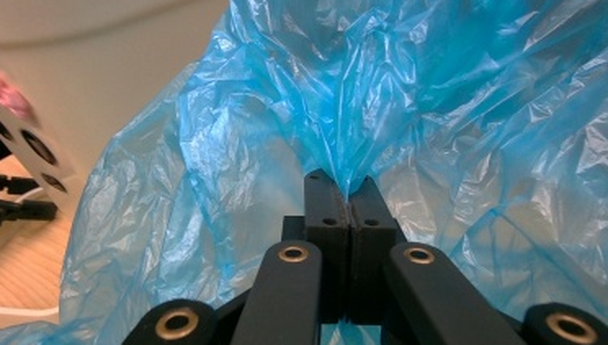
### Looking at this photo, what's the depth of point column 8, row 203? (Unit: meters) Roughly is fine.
0.40 meters

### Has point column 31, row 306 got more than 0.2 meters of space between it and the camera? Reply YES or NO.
YES

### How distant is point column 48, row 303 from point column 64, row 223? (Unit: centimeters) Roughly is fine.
12 centimeters

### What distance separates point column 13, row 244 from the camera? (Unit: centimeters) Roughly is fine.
43 centimeters

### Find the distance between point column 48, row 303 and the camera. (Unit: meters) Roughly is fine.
0.36 meters

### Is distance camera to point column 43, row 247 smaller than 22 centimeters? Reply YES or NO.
NO

